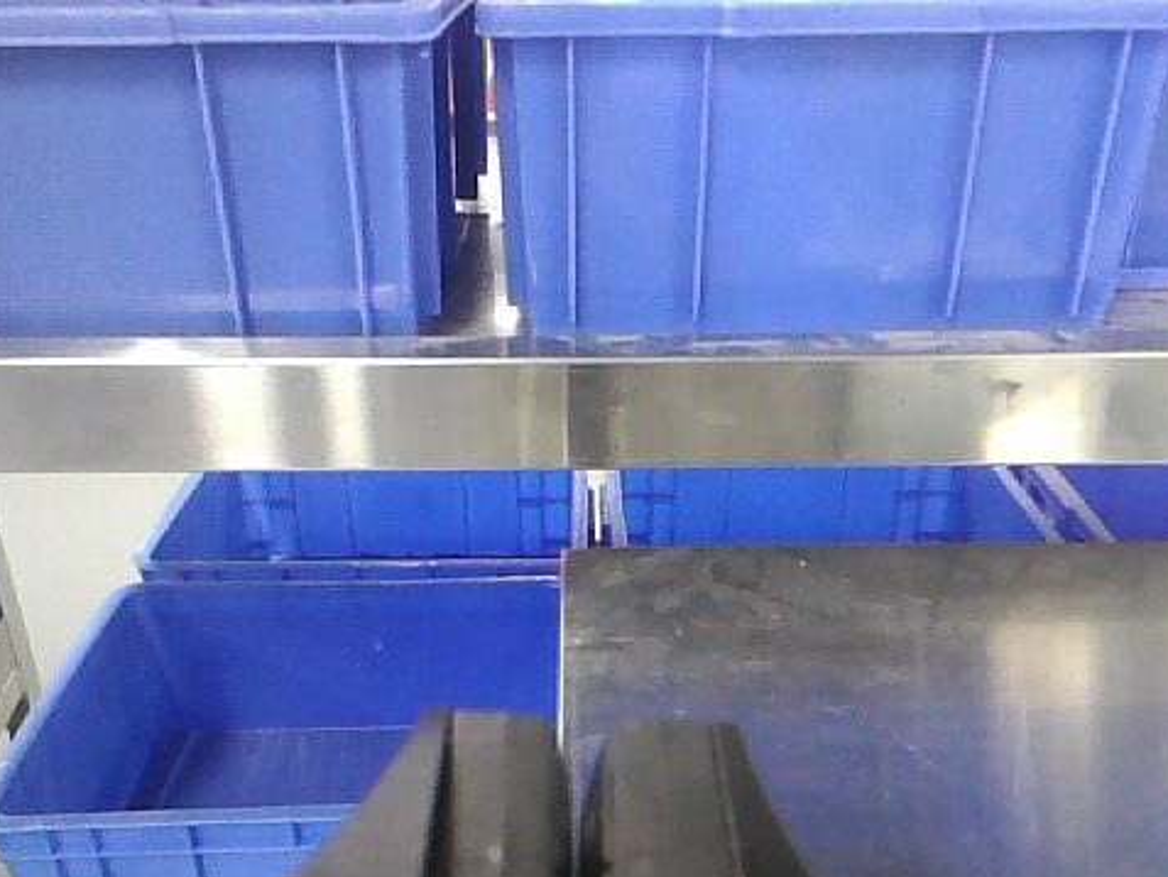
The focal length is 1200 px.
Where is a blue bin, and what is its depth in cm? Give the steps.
Pixel: (748, 165)
Edges: (505, 166), (1142, 166)
Apparent span = 1142 - 505 = 637 px
Physical span ≈ 31.6 cm
Distance = focal length × physical span / apparent span = 1200 × 31.6 / 637 = 59.5 cm
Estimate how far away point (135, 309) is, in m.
0.624
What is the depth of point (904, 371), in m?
0.582
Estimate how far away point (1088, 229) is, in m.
0.611
